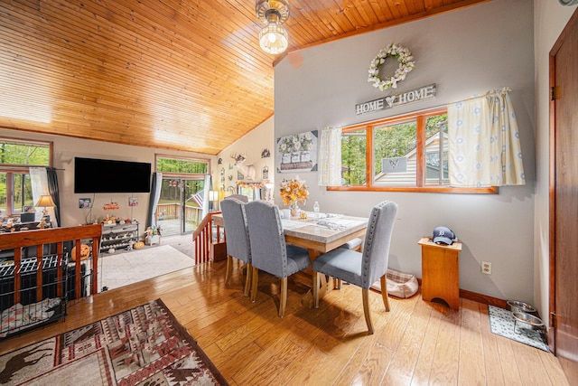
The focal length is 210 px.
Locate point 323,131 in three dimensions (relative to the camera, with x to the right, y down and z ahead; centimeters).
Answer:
(53, -94, 321)

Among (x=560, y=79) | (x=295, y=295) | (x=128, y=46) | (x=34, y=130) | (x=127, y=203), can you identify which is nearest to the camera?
(x=560, y=79)

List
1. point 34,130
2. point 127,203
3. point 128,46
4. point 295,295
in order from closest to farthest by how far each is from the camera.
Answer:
point 295,295, point 128,46, point 34,130, point 127,203

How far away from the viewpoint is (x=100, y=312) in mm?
1950

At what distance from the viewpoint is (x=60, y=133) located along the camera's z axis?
15.2ft

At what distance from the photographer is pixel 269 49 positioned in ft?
6.81

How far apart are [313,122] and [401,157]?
4.73ft

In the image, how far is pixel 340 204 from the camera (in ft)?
10.2

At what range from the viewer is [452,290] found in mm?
1981

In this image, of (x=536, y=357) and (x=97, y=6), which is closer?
(x=536, y=357)

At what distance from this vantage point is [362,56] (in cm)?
288

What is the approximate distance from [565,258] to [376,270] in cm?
111

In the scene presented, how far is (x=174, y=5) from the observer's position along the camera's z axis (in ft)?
8.51

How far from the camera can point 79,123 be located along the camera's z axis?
4.35 meters

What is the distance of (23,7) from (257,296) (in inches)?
160

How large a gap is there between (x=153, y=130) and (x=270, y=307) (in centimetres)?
508

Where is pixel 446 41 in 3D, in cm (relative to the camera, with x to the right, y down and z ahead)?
(170, -164, 227)

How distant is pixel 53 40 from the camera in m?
2.67

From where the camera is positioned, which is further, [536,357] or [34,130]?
[34,130]

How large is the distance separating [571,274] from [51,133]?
780 cm

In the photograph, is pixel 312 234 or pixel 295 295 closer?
pixel 312 234

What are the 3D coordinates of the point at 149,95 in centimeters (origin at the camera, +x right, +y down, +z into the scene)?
(-257, -179, 387)

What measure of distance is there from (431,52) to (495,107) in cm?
93
